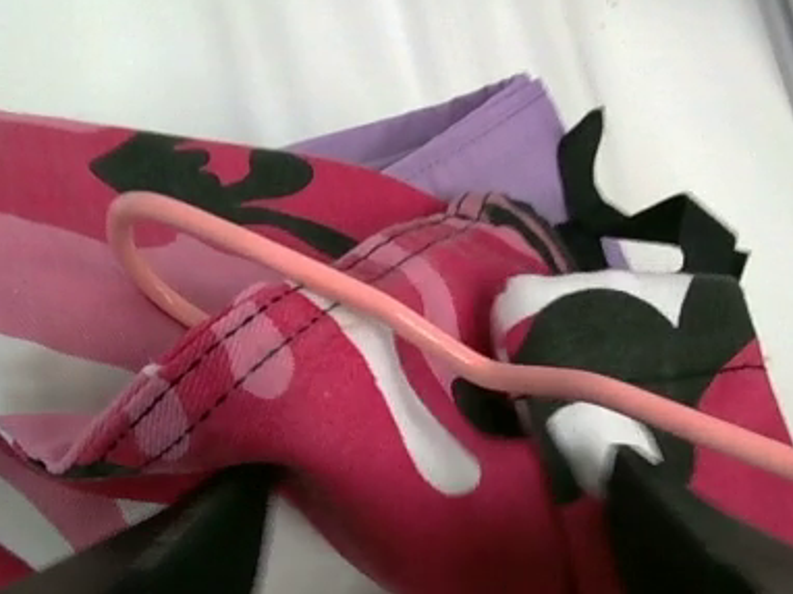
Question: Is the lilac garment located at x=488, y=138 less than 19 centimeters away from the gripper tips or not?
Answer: yep

